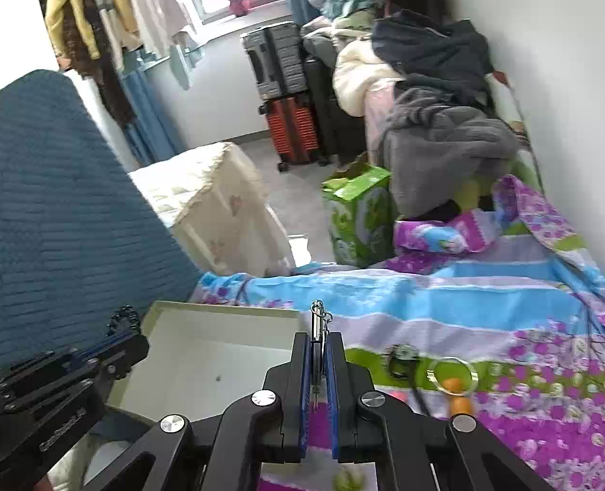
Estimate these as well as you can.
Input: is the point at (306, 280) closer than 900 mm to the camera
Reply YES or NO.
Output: YES
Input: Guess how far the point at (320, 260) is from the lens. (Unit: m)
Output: Roughly 1.12 m
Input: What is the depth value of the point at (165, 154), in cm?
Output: Roughly 218 cm
